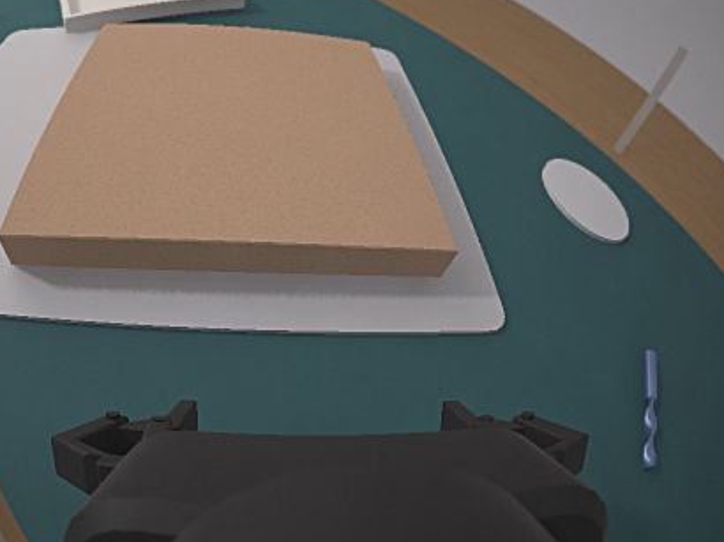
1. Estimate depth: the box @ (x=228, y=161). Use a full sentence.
The z-distance from the camera to the box @ (x=228, y=161) is 220 mm.
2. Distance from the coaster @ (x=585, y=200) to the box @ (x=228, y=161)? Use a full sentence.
distance from the box @ (x=228, y=161) to the coaster @ (x=585, y=200) is roughly 286 mm
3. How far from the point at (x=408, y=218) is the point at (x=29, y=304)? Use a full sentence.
The direct distance between the point at (x=29, y=304) and the point at (x=408, y=218) works out to 193 mm.
